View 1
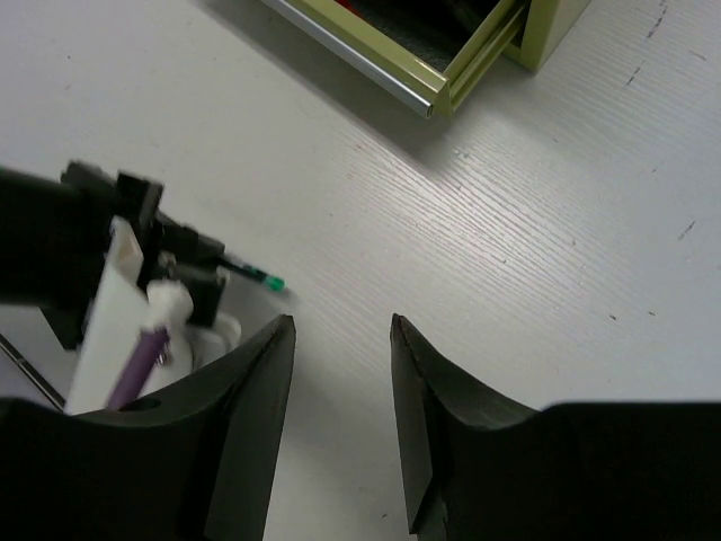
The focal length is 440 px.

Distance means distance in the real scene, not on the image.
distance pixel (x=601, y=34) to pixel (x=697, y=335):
8 inches.
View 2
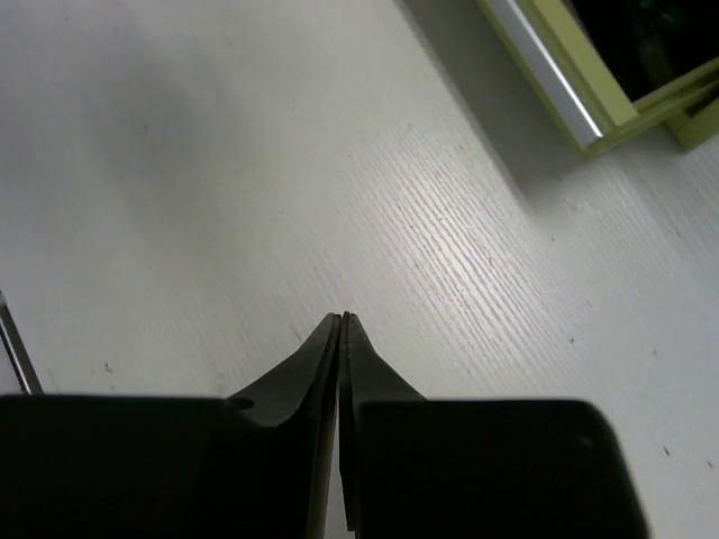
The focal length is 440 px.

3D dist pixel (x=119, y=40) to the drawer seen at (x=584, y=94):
12 inches.
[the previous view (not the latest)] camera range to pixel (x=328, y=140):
13 inches.
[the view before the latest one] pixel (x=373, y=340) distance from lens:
12 inches.
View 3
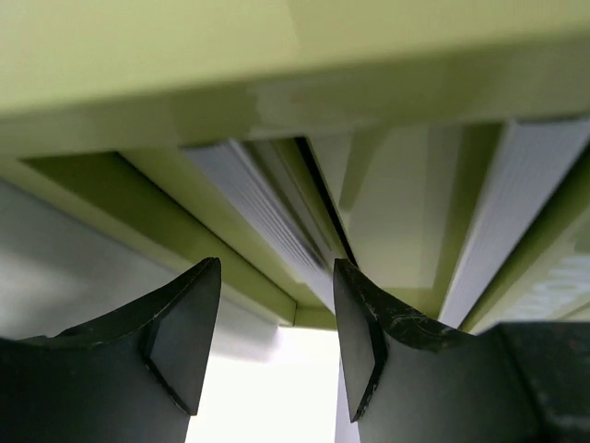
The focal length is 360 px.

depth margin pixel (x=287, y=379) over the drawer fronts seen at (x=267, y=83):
11 inches.
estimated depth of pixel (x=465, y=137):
3 inches.
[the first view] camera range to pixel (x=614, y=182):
11 inches.
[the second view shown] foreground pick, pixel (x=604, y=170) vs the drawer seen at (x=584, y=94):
The drawer seen at (x=584, y=94).
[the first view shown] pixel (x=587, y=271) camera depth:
11 inches.
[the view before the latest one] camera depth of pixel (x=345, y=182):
11 inches.
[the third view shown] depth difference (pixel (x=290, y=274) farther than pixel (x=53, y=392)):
7 inches.
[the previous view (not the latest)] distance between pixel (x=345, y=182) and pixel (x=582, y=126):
5 inches.
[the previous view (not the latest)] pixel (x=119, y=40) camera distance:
12 inches.
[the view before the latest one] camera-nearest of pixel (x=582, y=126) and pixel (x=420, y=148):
Pixel (x=582, y=126).
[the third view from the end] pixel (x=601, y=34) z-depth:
11 inches.
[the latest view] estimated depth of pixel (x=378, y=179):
4 inches.
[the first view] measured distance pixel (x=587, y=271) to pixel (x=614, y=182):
2 inches.
